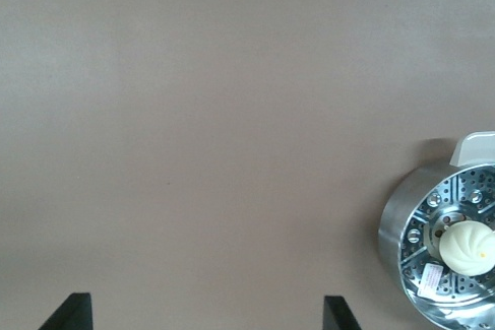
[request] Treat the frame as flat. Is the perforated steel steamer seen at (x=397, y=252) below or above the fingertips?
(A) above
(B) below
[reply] (A) above
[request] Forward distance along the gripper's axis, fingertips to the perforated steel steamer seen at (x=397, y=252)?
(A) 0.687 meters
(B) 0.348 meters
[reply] (B) 0.348 meters
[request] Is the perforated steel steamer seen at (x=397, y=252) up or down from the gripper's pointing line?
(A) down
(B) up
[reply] (A) down
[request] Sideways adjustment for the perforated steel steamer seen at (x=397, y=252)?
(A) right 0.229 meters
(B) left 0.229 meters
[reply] (A) right 0.229 meters
